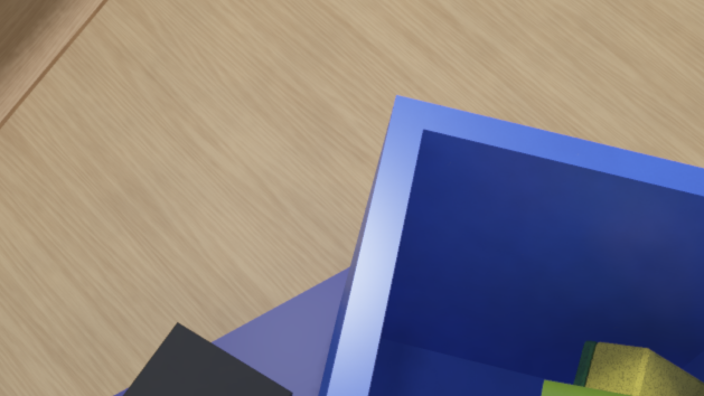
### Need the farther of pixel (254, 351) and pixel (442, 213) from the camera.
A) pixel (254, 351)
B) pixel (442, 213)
A

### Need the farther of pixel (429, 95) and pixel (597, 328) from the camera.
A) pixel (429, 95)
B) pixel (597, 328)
A

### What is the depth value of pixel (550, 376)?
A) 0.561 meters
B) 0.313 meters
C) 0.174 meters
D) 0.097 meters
A

